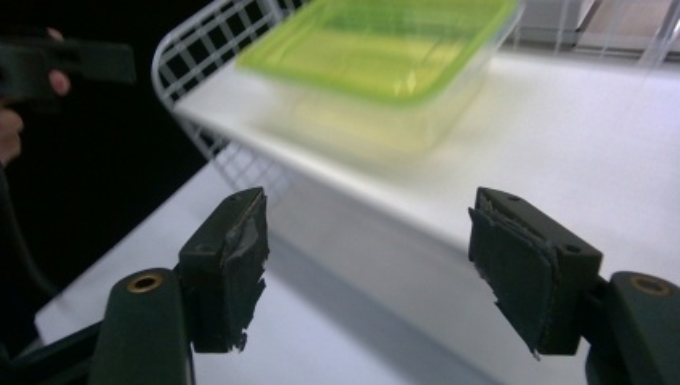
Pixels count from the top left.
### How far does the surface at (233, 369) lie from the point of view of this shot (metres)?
It's about 0.366 m away.

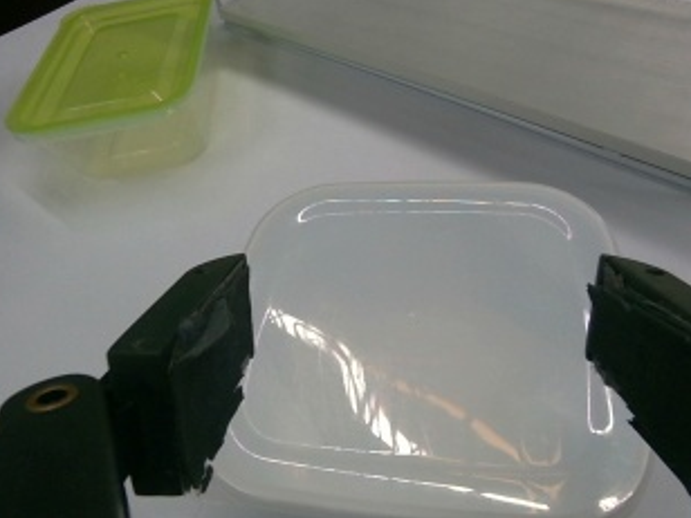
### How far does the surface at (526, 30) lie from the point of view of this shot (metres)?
It's about 0.318 m away.

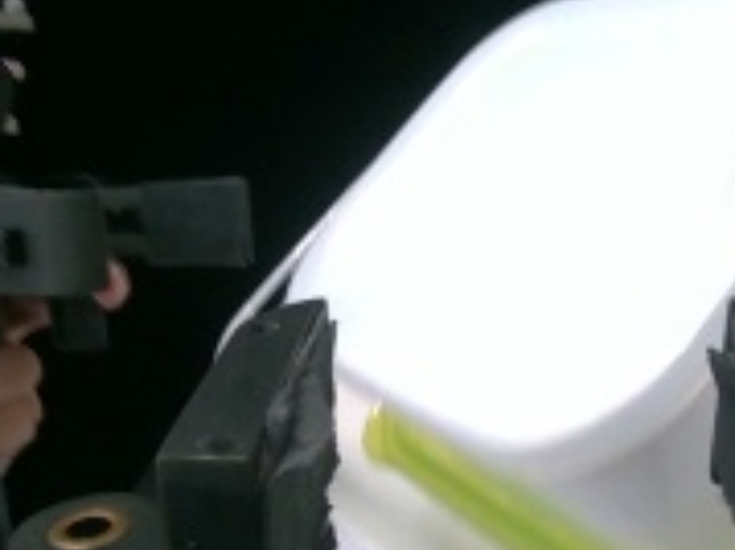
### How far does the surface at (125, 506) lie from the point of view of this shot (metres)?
It's about 0.074 m away.

